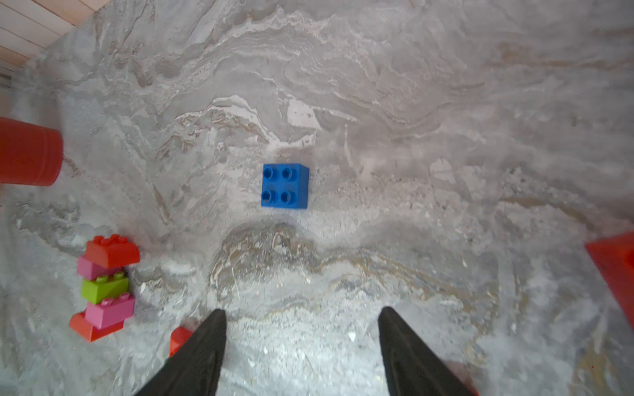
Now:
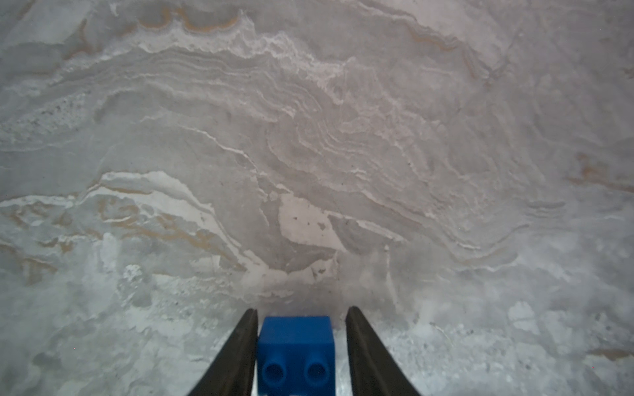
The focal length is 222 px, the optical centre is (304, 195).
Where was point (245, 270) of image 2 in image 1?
[268, 143]
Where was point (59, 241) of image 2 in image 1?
[195, 132]
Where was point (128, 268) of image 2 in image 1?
[219, 143]
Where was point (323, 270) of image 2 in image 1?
[308, 141]
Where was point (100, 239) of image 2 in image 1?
[209, 130]
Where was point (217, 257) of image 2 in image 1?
[256, 136]
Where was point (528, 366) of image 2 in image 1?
[444, 207]
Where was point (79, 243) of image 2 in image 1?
[202, 132]
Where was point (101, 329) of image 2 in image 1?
[206, 174]
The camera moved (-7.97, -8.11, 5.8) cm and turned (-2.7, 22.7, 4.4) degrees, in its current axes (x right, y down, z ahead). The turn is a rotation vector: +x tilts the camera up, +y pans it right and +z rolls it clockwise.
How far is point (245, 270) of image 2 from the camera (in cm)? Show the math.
Same point in image 1: (268, 143)
Lens distortion: small
With the camera's turn undone = (268, 143) rotated by (2.7, -22.7, -4.4) degrees = (159, 129)
Shift in y = 129 − 270 = -141 px
Pixels from centre = 129 − 195 = -66 px
Depth = (focal length × move down − pixels from centre × move ahead) / shift = (222 × (-8.11) − (-66) × 5.8) / (-141) = (-1800.42 − (-382.8)) / (-141) = -1417.62 / (-141) = 10.1 cm
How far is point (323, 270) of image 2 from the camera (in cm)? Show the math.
Same point in image 1: (308, 141)
Lens distortion: small
With the camera's turn undone = (308, 141) rotated by (2.7, -22.7, -4.4) degrees = (210, 128)
Shift in y = 128 − 270 = -142 px
Pixels from centre = 128 − 195 = -67 px
Depth = (focal length × move down − pixels from centre × move ahead) / shift = (222 × (-8.11) − (-67) × 5.8) / (-142) = (-1800.42 − (-388.6)) / (-142) = -1411.82 / (-142) = 9.9 cm
